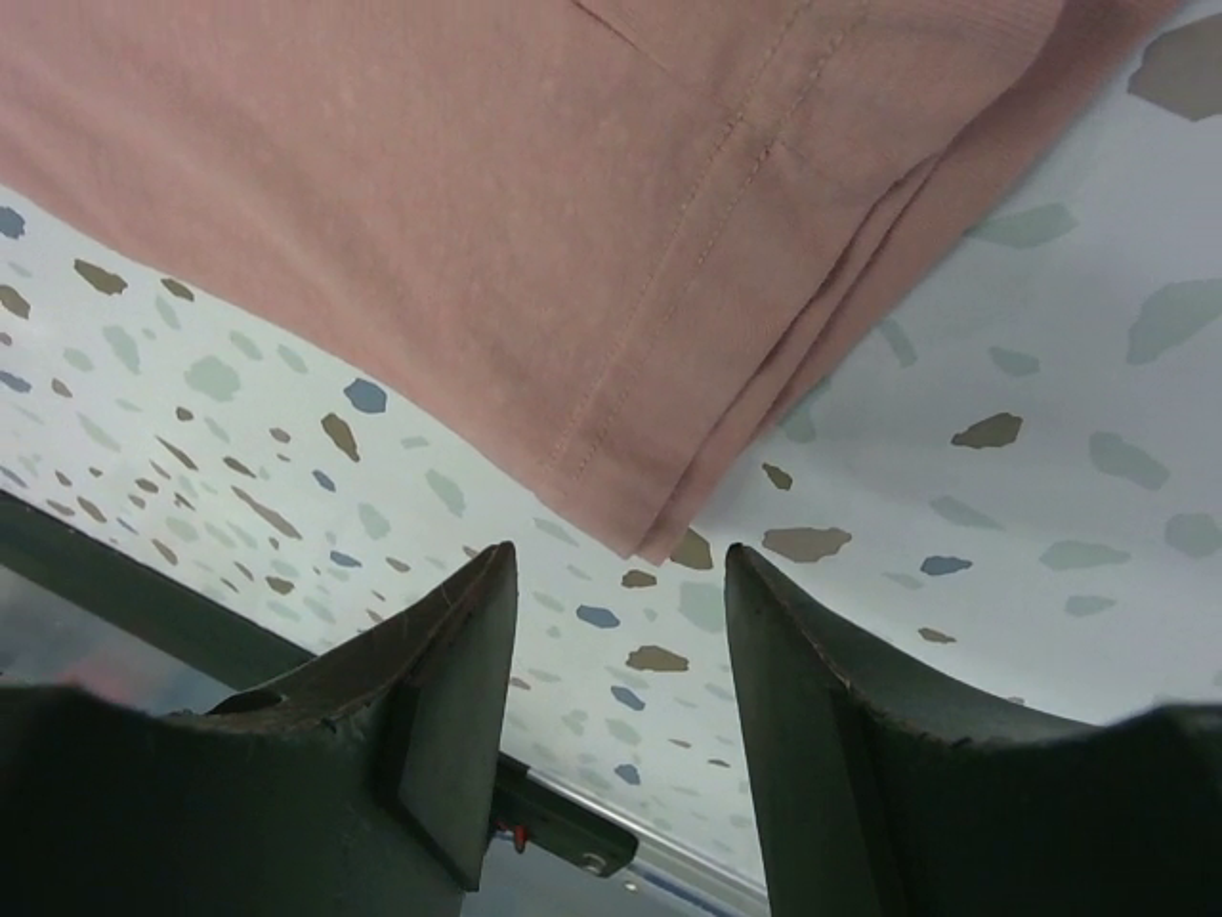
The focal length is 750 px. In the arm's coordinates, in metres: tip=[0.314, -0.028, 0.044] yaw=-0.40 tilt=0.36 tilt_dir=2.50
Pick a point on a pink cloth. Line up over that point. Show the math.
Pink cloth: pixel (600, 228)
Going straight down, the gripper lands at: (662, 470)
Offset right in the picture ~ -0.016 m
Offset up in the picture ~ 0.052 m
Picture right, in the arm's axes = (cos(yaw), sin(yaw)) = (cos(-0.40), sin(-0.40)) = (0.921, -0.389)
Picture up, in the arm's axes = (-sin(yaw), cos(yaw)) = (0.389, 0.921)
Move = offset right * picture right + offset up * picture up = -0.016 * (0.921, -0.389) + 0.052 * (0.389, 0.921) = (0.005, 0.054) m
New position = tip + move = (0.314, -0.028) + (0.005, 0.054) = (0.319, 0.026) m
Length of the move = sqrt(0.005**2 + 0.054**2) = 0.054 m
Lined up before moving (within 0.02 m)? 0.054 >= 0.02, so no
